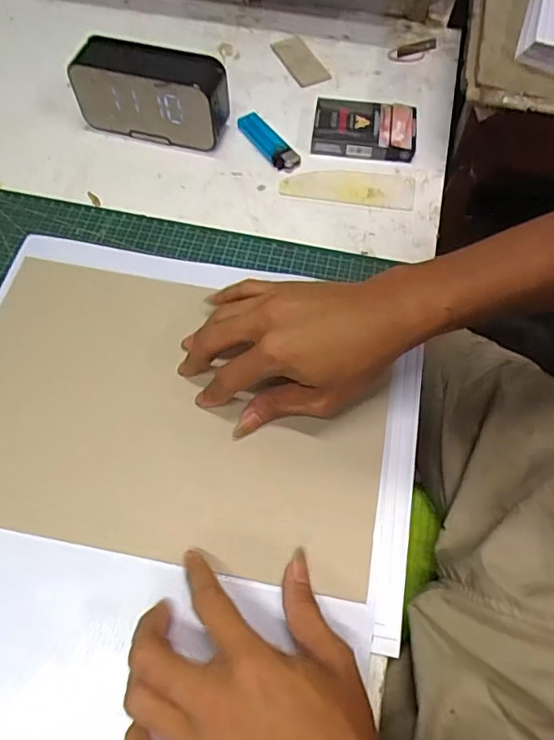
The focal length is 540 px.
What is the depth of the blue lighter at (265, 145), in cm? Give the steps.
Endpoints: (242, 116), (295, 169)
Physical size ≈ 7.3 cm
Size in pixels = √((295 - 242)² + (169 - 116)²) = 75 px
Depth = focal length × physical size / size in pixels = 540 × 7.3 / 75 = 52.6 cm
